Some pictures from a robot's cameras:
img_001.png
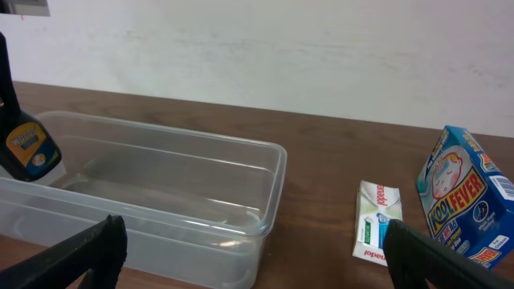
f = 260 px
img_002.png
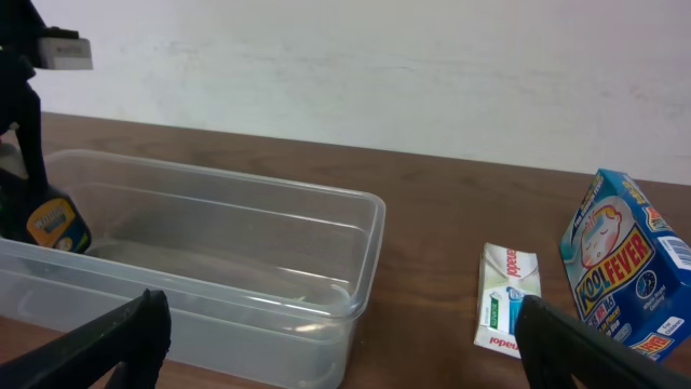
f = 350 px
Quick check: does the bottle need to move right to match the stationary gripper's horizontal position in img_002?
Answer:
yes
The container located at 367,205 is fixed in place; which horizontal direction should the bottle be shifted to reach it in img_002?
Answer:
right
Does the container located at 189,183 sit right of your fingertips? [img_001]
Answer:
no
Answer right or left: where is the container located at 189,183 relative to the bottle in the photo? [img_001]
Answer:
right
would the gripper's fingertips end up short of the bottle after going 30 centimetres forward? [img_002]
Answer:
no
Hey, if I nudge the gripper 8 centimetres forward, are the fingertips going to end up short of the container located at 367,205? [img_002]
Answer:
yes
